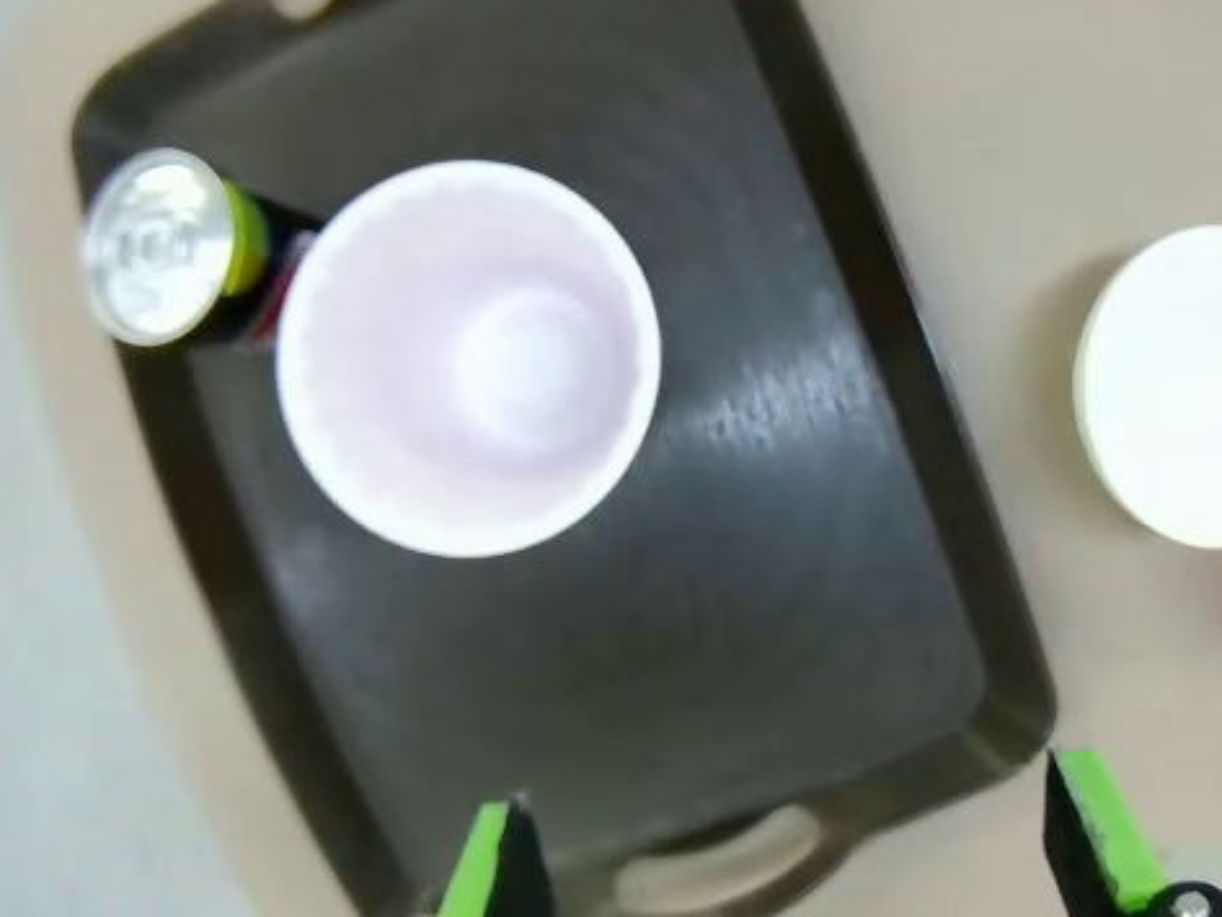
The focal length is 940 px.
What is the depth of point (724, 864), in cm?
34.6
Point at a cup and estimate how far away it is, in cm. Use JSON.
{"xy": [468, 342], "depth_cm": 32.6}
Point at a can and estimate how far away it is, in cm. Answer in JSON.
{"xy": [187, 254], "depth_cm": 21.2}
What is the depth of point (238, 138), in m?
0.319
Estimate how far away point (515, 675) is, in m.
0.337
